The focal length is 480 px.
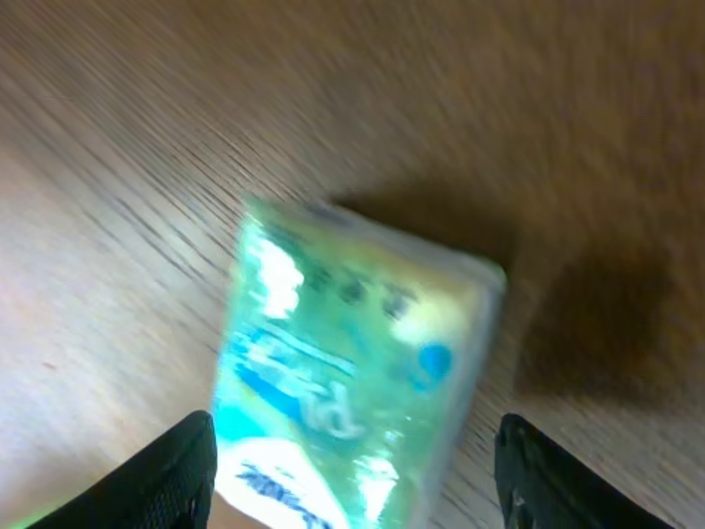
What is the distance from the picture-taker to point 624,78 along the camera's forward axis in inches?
3.30

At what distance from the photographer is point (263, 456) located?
10.0cm

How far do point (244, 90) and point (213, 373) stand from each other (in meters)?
0.085

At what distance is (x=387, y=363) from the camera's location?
0.083 metres

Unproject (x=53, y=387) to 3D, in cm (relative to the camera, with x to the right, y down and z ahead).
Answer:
(-12.5, 5.1, 19.9)

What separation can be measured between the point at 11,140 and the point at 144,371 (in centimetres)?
10.2

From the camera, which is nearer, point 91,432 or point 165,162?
point 165,162

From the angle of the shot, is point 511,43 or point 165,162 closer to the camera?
point 511,43

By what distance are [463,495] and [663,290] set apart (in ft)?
0.218

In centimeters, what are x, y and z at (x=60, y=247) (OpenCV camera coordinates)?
(-10.9, -0.6, 17.7)

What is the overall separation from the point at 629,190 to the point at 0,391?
267 millimetres

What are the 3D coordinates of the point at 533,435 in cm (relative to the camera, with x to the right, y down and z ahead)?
(3.1, 2.9, 8.1)

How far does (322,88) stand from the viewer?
113 millimetres

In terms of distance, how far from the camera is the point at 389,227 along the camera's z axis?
0.109m

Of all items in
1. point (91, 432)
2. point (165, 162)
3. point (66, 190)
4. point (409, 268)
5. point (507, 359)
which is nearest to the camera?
point (409, 268)

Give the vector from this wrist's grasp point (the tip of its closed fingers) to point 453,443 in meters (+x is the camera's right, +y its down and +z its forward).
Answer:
(0.024, 0.008, 0.019)

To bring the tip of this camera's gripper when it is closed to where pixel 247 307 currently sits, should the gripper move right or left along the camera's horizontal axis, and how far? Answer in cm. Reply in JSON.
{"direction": "left", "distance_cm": 2.1}

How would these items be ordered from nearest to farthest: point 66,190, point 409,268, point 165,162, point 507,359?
point 409,268 < point 507,359 < point 165,162 < point 66,190

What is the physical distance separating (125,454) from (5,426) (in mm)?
92

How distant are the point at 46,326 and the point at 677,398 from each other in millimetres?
212

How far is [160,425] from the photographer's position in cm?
16.8

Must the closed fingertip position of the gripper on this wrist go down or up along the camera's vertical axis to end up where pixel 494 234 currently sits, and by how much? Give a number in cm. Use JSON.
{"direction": "up", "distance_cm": 4.1}

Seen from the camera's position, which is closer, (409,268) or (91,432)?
(409,268)

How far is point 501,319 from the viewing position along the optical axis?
103mm

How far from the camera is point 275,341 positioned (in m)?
0.092

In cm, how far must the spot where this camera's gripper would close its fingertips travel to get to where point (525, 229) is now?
5.4

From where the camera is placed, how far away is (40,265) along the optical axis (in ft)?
0.609
